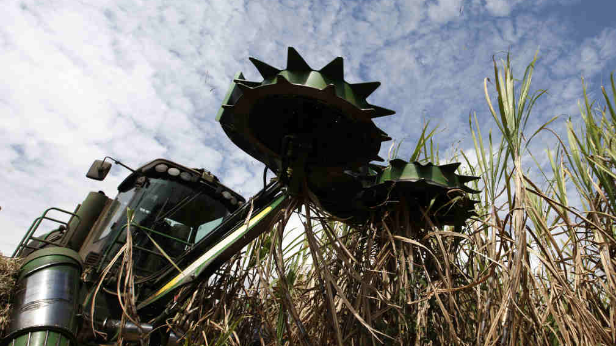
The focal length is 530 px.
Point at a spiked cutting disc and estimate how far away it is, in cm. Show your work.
Pixel: (303, 116)
Edge pixels: (222, 104), (387, 138)
Apparent size = sqrt((387 - 222)**2 + (138 - 104)**2) = 168 px
Real size ~ 111.7 cm
Depth = focal length * real size / apparent size = 530 * 111.7 / 168 = 352.4 cm
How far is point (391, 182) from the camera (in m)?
3.920
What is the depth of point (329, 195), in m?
4.056
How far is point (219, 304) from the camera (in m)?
4.698
